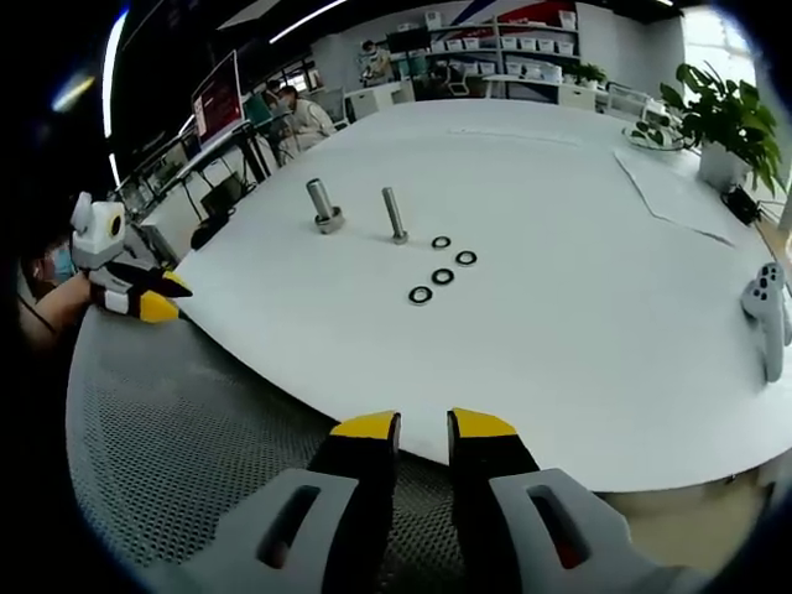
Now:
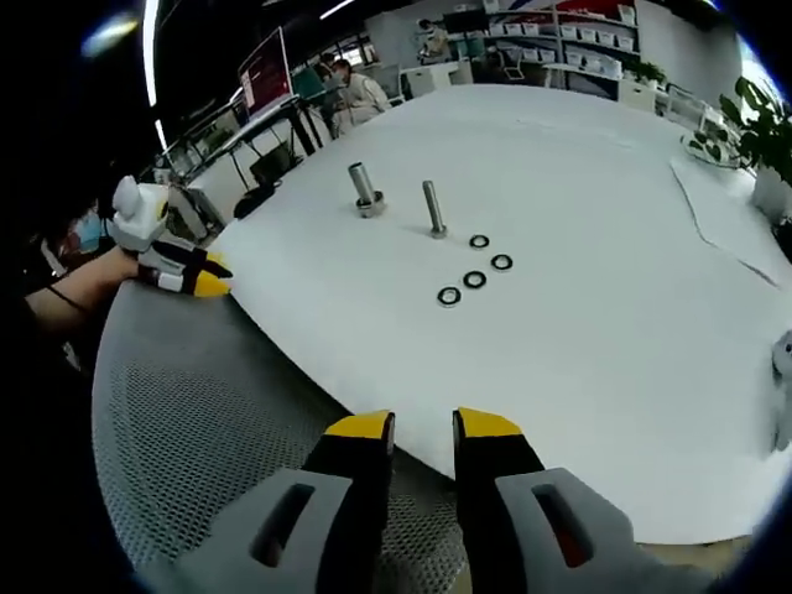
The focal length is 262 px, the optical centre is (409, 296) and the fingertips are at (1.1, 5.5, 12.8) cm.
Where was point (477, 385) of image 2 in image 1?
[458, 380]
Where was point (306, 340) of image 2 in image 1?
[277, 355]
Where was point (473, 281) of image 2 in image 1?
[441, 278]
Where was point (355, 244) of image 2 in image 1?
[317, 258]
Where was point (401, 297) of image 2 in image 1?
[371, 303]
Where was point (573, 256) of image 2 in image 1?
[533, 246]
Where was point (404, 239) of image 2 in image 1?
[366, 248]
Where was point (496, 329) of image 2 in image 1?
[471, 320]
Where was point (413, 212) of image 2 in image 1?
[372, 223]
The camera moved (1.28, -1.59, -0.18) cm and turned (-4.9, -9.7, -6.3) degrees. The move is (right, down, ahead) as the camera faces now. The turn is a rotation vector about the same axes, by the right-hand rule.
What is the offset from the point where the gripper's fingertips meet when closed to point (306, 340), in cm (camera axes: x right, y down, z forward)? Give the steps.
Same point in image 1: (277, 355)
Lens distortion: too large to triangulate
Depth ≈ 22.4 cm
Right of the camera ≈ -9.5 cm
Down from the camera ≈ 4.0 cm
Offset = (right, down, depth) − fingertips = (-9.5, 4.0, 22.4) − (1.1, 5.5, 12.8) = (-10.6, -1.5, 9.6) cm
Between the fingers? no
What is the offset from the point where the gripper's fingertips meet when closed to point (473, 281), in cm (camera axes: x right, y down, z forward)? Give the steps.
Same point in image 1: (441, 278)
Lens distortion: small
Corrected for the turn = (441, 278) rotated by (4.9, 9.7, 6.3) degrees = (491, 261)
Shift in y = 261 − 281 = -20 px
Pixels from centre = 261 − 296 = -35 px
Depth = (focal length × move down − pixels from centre × move ahead) ÷ shift = (262 × (-1.59) − (-35) × (-0.18)) ÷ (-20) = (-416.58 − 6.3) ÷ (-20) = -422.88 ÷ (-20) = 21.1 cm
Right of the camera ≈ 5.3 cm
Down from the camera ≈ -1.3 cm
Offset = (right, down, depth) − fingertips = (5.3, -1.3, 21.1) − (1.1, 5.5, 12.8) = (4.2, -6.8, 8.3) cm
Between the fingers? no
